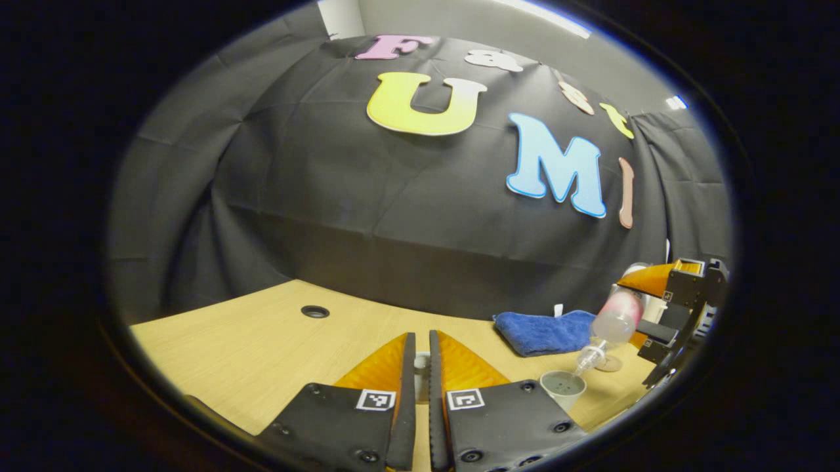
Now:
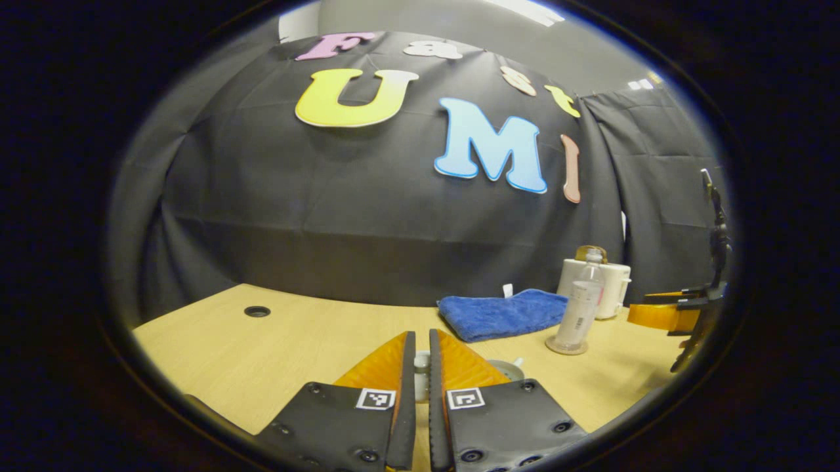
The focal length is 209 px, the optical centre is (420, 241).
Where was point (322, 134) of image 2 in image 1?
[396, 139]
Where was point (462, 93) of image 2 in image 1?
[528, 109]
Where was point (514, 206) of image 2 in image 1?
[575, 229]
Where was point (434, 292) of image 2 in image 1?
[493, 306]
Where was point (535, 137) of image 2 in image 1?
[597, 159]
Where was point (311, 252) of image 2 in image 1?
[377, 256]
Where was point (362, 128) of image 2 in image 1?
[437, 137]
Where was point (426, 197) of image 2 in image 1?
[497, 213]
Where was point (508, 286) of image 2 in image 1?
[559, 306]
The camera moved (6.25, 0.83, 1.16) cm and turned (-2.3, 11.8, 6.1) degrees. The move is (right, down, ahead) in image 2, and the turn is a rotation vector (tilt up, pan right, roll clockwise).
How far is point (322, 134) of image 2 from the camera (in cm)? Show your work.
Same point in image 1: (396, 139)
Lens distortion: too large to triangulate
Estimated depth ≈ 43.4 cm
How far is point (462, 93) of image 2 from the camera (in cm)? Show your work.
Same point in image 1: (528, 109)
Lens distortion: too large to triangulate
Estimated depth ≈ 52.0 cm
